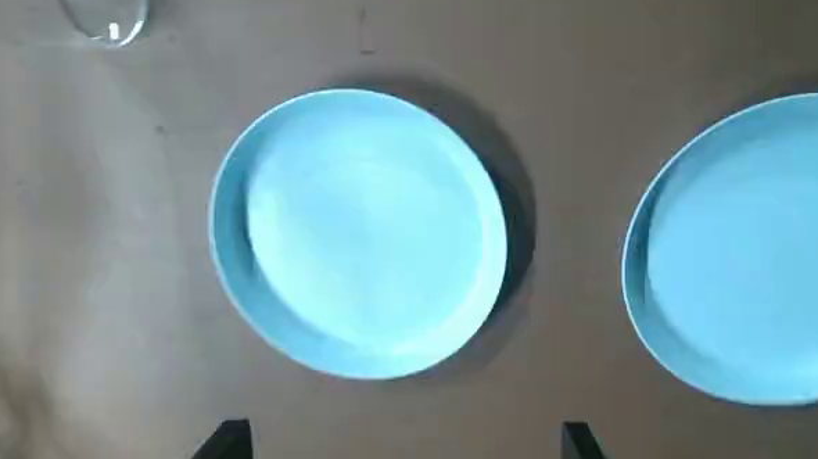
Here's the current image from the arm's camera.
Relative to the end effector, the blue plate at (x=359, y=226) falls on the left.
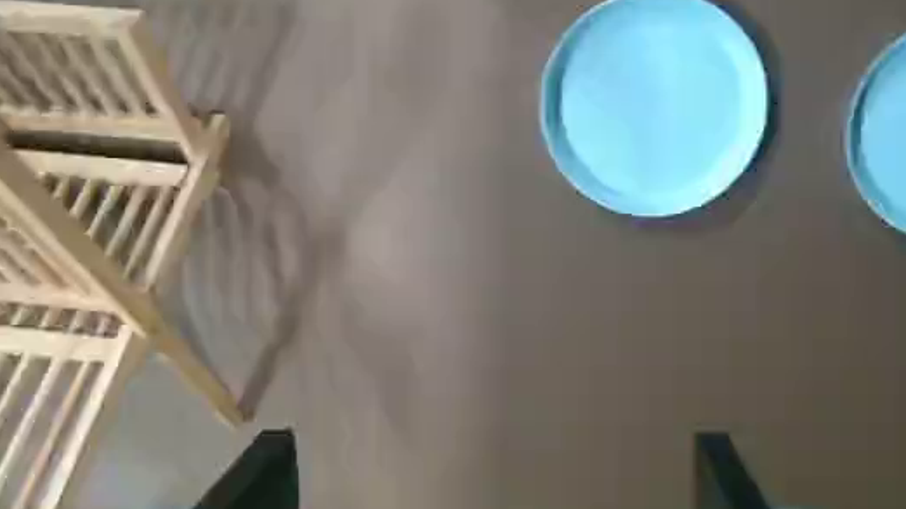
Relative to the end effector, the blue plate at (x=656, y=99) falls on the right.
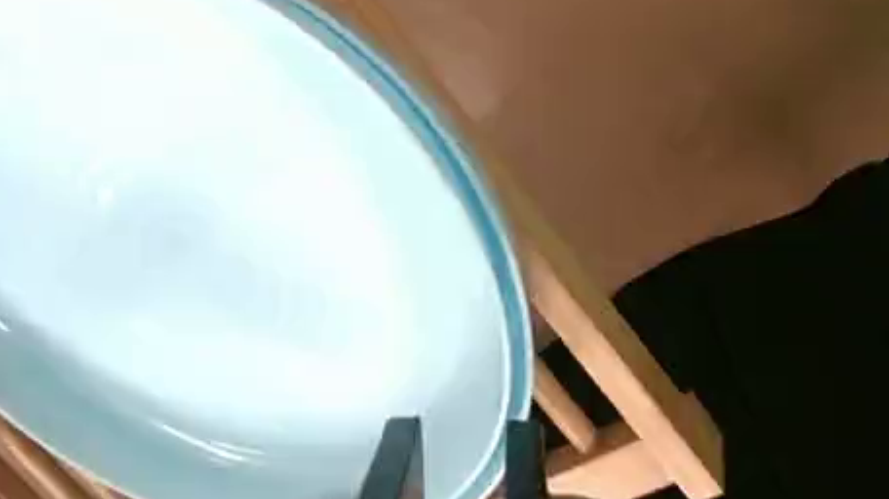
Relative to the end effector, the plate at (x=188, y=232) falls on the left.
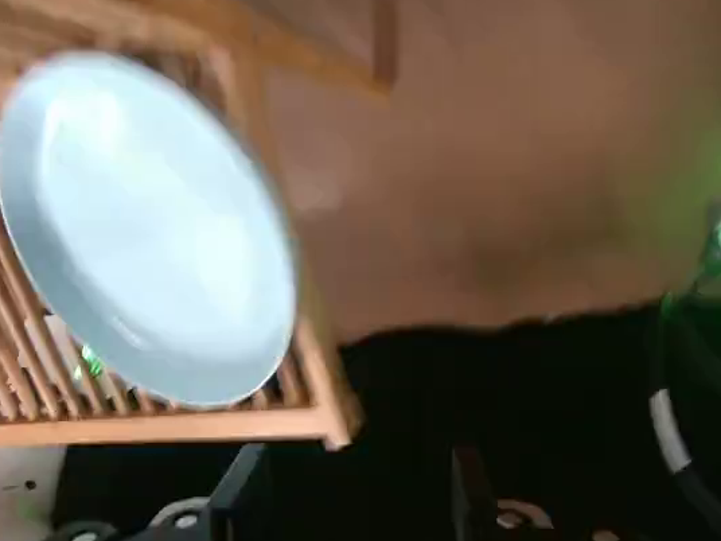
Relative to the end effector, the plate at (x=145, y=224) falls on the left.
